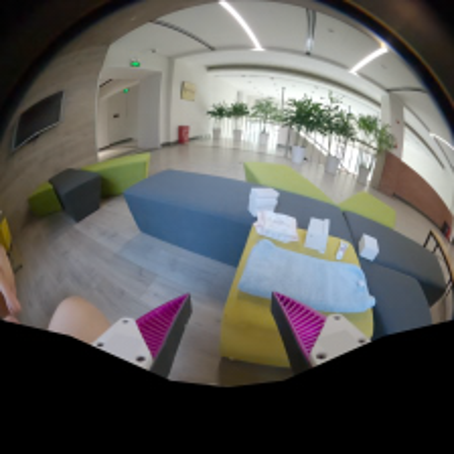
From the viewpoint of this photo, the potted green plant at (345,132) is 288 cm away.
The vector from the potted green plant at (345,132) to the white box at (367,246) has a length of 383 cm.
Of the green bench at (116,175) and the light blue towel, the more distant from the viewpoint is the green bench.
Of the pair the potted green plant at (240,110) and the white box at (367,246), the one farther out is the potted green plant.
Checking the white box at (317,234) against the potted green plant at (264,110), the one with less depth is the white box.
